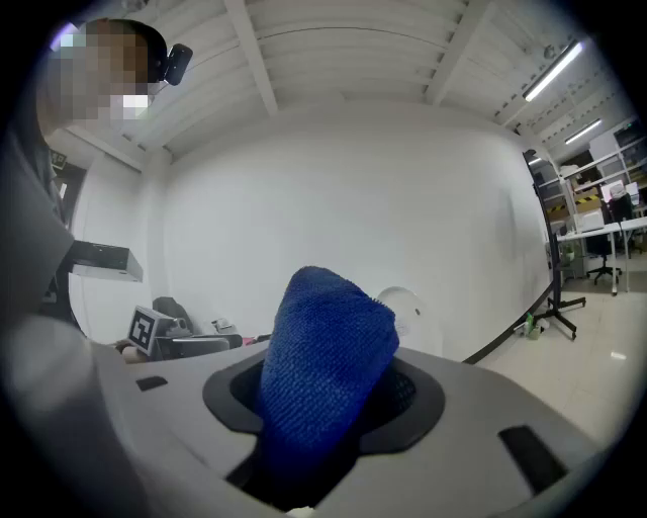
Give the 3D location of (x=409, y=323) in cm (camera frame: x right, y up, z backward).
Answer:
(46.9, -35.4, -74.3)

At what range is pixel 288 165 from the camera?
3.065ft

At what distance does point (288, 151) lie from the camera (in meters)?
0.94

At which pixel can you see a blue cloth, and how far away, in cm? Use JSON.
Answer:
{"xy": [324, 353], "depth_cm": 5.7}

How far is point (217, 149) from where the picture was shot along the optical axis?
39.15 inches

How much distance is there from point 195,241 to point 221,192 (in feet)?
1.36

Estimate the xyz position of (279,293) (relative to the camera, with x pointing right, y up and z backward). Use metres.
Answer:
(-0.275, -0.213, -0.896)

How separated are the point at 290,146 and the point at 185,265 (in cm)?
119.6

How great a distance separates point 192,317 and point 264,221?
926 mm

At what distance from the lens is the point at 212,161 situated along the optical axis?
0.99 meters

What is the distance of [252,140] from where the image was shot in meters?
0.97

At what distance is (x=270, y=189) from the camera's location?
0.93 m

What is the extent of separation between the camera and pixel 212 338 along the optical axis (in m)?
0.19

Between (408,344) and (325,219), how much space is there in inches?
34.08

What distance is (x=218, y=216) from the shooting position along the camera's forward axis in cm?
94.5
